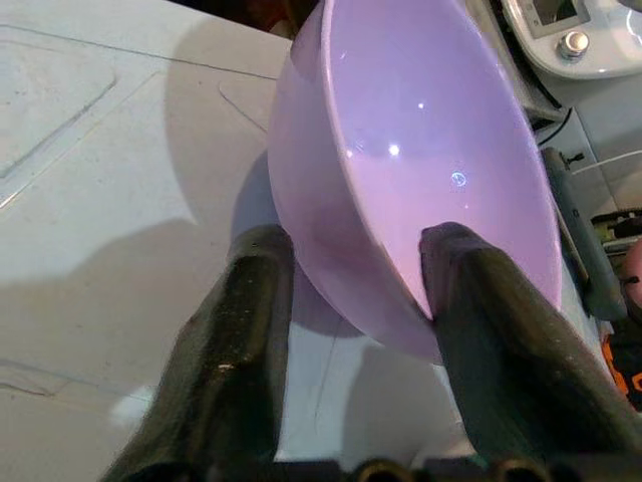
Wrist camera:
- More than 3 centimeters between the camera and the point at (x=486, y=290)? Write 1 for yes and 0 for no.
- 1
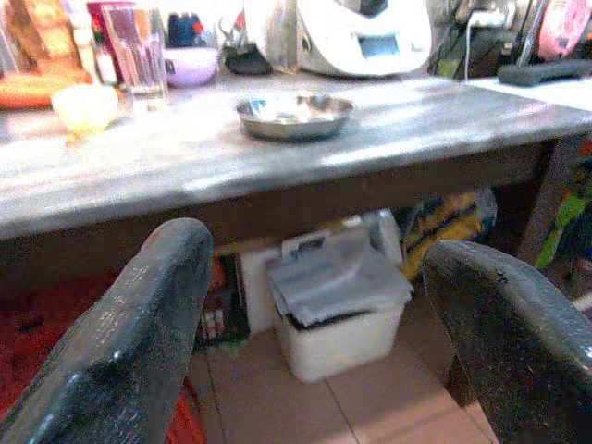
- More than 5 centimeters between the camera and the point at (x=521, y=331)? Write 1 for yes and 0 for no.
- 1
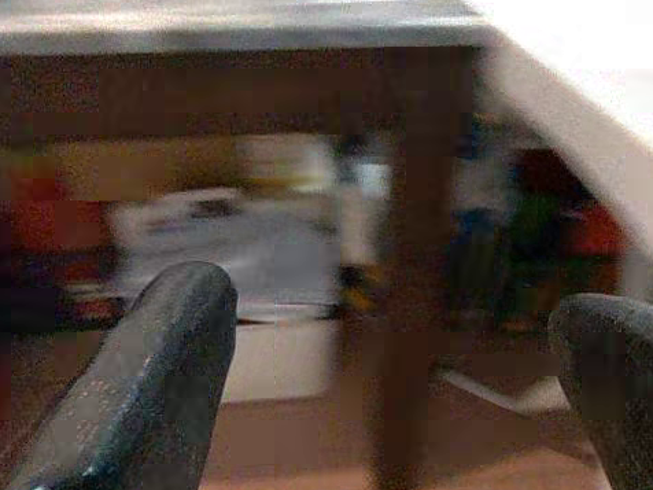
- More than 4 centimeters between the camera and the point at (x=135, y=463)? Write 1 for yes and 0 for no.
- 1
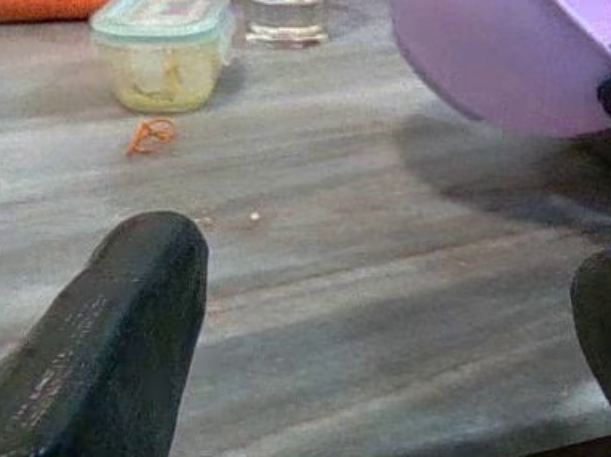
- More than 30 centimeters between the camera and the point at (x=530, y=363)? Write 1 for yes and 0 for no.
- 0
